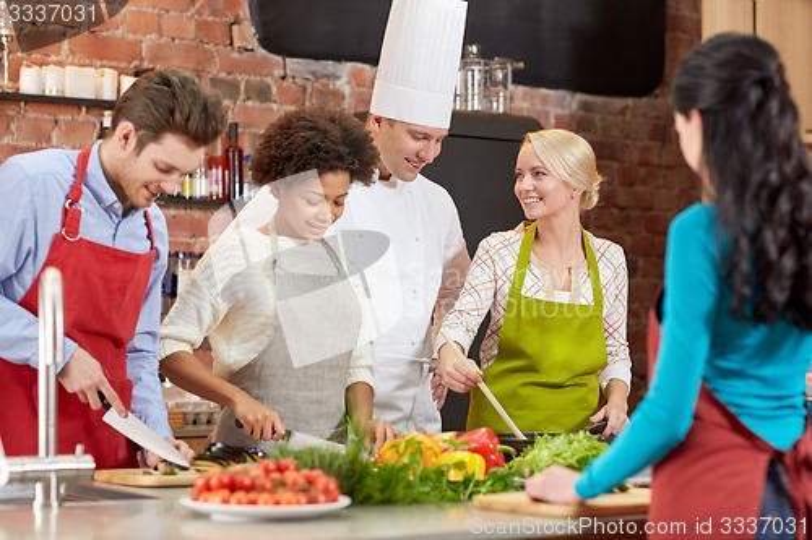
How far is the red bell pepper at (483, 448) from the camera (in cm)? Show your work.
Opposite edges: (472, 430), (494, 469)
Actual size ~ 7.8 cm
Size in the image = sqrt((494 - 472)**2 + (469 - 430)**2) = 45 px
Focal length ~ 1390 px
Depth = focal length * actual size / size in the image = 1390 * 7.8 / 45 = 240.9 cm
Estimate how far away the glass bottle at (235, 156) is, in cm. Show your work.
Opposite edges: (233, 121), (236, 199)
Actual size ~ 27.1 cm
Size in the image = sqrt((236 - 233)**2 + (199 - 121)**2) = 78 px
Depth = focal length * actual size / size in the image = 1390 * 27.1 / 78 = 482.9 cm
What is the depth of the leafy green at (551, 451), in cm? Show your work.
Opposite edges: (513, 459), (606, 448)
Actual size ~ 16.1 cm
Size in the image = sqrt((606 - 513)**2 + (459 - 448)**2) = 94 px
Depth = focal length * actual size / size in the image = 1390 * 16.1 / 94 = 238.1 cm
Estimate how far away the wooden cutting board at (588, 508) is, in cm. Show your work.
Opposite edges: (474, 506), (649, 501)
Actual size ~ 26.1 cm
Size in the image = sqrt((649 - 474)**2 + (506 - 501)**2) = 175 px
Depth = focal length * actual size / size in the image = 1390 * 26.1 / 175 = 207.3 cm
